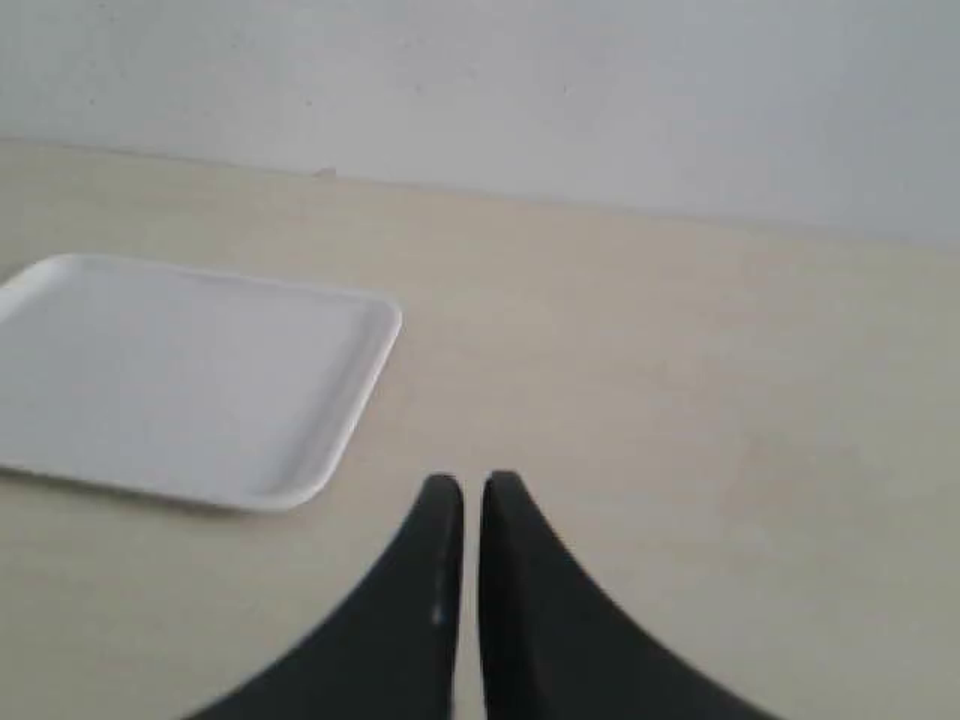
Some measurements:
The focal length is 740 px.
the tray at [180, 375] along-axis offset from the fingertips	30.3 cm
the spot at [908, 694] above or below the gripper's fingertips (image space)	below
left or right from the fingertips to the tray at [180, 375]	left
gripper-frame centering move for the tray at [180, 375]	left by 17.2 cm, down by 10.8 cm
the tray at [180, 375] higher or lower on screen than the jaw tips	higher
